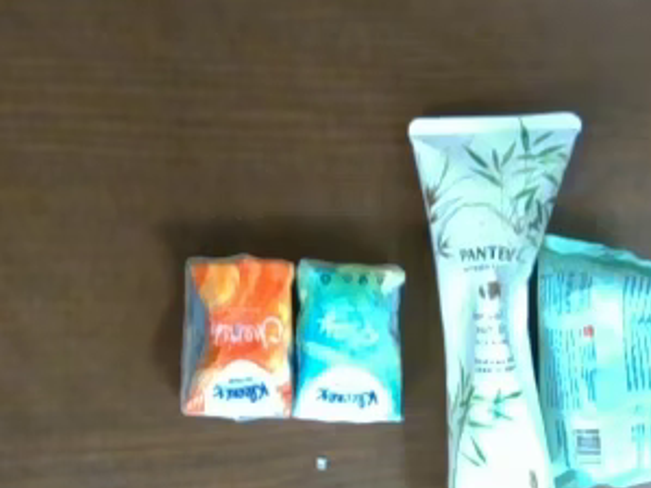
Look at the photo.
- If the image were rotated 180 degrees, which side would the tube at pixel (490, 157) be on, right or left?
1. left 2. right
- 1
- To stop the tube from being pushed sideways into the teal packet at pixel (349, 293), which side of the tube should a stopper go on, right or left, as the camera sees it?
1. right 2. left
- 2
